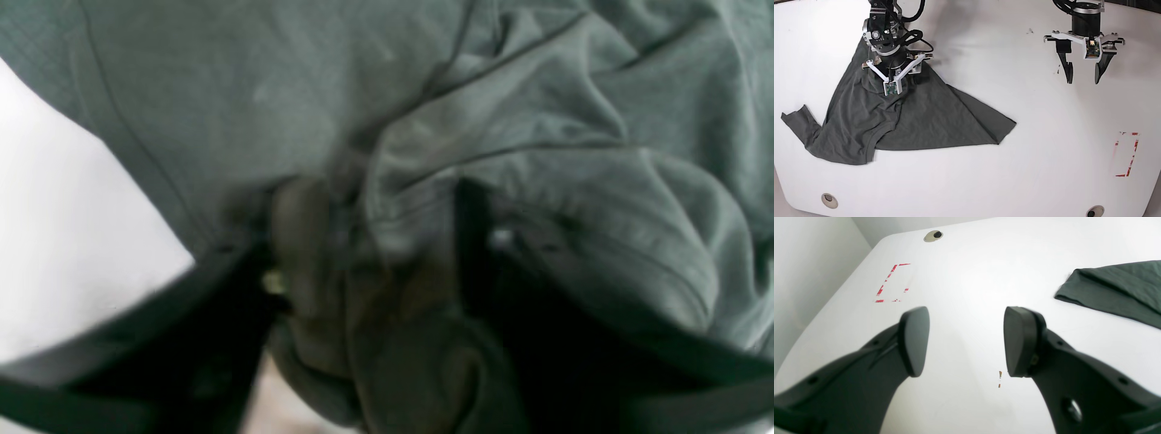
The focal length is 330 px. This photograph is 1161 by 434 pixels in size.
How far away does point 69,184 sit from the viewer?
138 mm

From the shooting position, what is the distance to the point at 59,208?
13.8 cm

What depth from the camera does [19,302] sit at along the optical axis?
0.442 ft

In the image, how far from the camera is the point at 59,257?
0.137 metres
